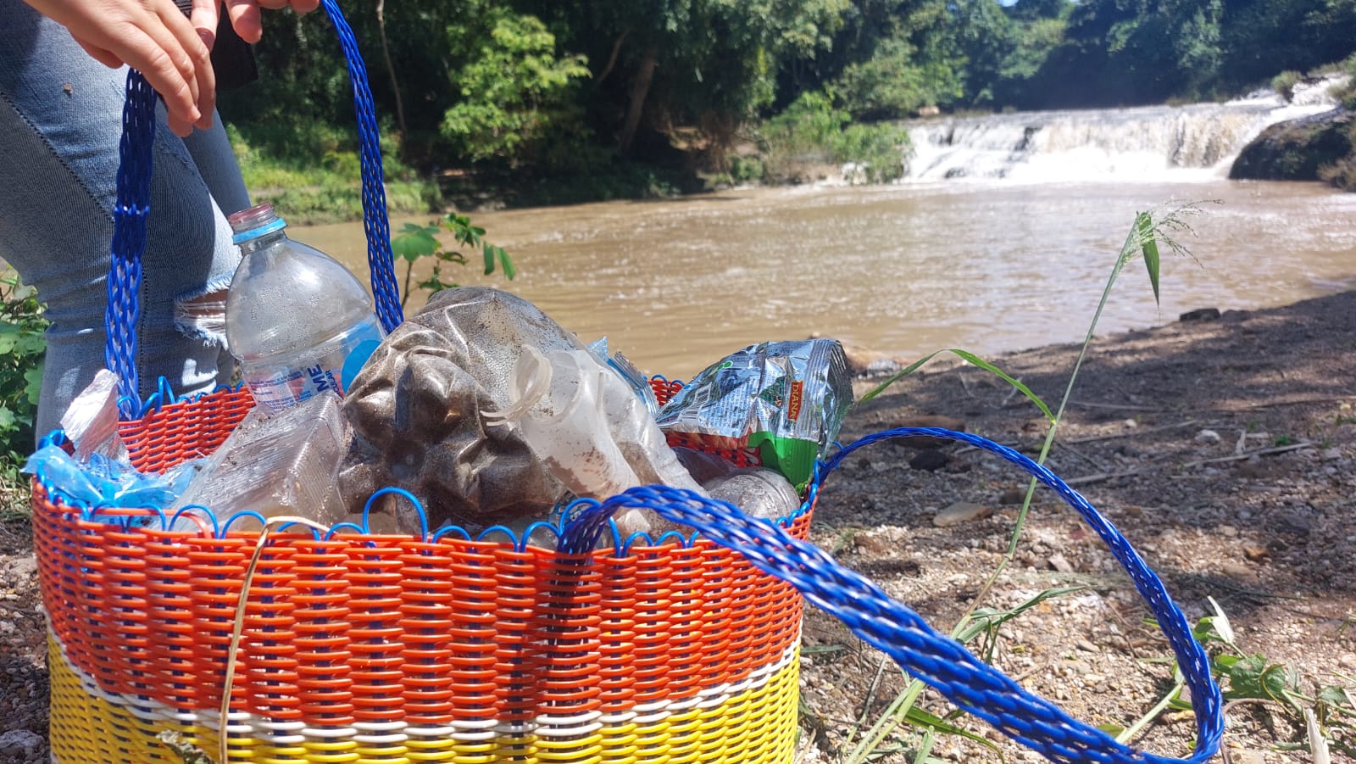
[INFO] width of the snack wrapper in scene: 0.115 meters
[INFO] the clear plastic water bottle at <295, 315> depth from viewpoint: 0.760 meters
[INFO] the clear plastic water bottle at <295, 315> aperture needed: 0.093 meters
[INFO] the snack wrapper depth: 0.688 meters
